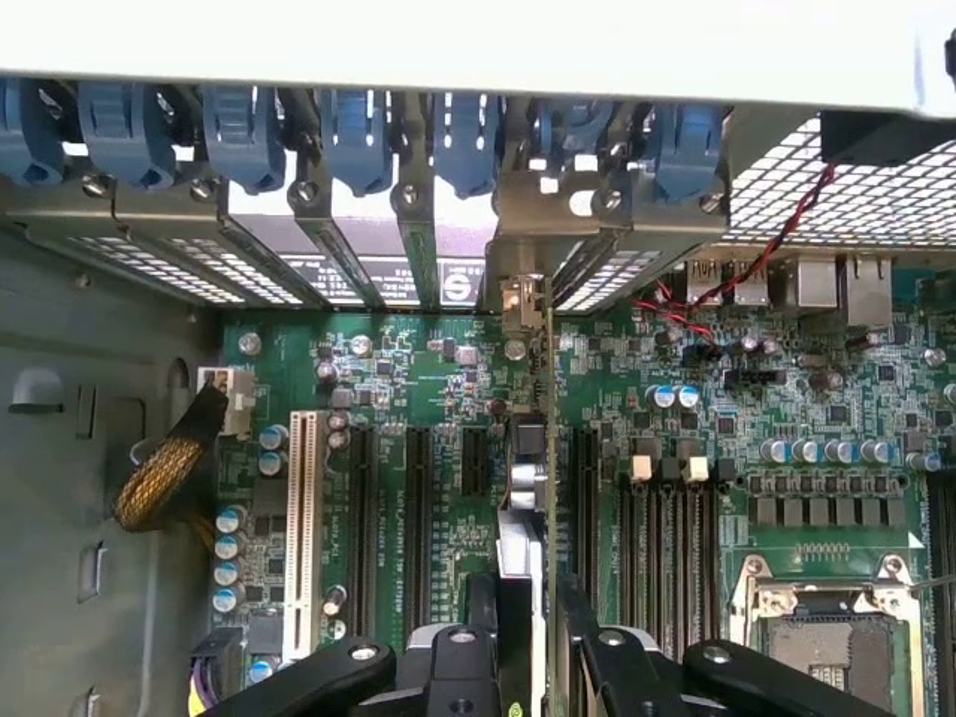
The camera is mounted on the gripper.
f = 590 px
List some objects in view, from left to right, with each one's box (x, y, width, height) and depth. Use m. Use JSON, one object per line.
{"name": "blue plastic clip", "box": [78, 81, 98, 109], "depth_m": 0.099}
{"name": "blue plastic clip", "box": [202, 85, 83, 109], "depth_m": 0.100}
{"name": "cylindrical capacitor", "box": [214, 530, 34, 30], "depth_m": 0.208}
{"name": "cylindrical capacitor", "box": [215, 505, 33, 30], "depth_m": 0.209}
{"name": "cylindrical capacitor", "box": [258, 424, 30, 27], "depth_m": 0.215}
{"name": "cylindrical capacitor", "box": [258, 451, 30, 27], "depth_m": 0.213}
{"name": "white PCI slot", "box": [282, 411, 42, 251], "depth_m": 0.209}
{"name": "blue plastic clip", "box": [320, 90, 73, 107], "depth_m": 0.103}
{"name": "cylindrical capacitor", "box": [321, 586, 26, 31], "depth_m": 0.213}
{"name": "black expansion slot", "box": [347, 426, 32, 210], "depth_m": 0.216}
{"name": "black memory slot", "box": [403, 427, 30, 211], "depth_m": 0.218}
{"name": "blue plastic clip", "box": [433, 93, 67, 106], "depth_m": 0.101}
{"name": "cylindrical capacitor", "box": [645, 385, 32, 24], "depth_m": 0.220}
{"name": "blue plastic clip", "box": [650, 103, 73, 100], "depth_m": 0.104}
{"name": "cylindrical capacitor", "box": [760, 439, 27, 26], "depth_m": 0.221}
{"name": "cylindrical capacitor", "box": [792, 439, 27, 24], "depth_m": 0.220}
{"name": "cylindrical capacitor", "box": [825, 439, 29, 26], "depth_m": 0.221}
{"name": "cylindrical capacitor", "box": [860, 439, 32, 26], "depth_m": 0.223}
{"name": "cylindrical capacitor", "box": [907, 453, 36, 19], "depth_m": 0.225}

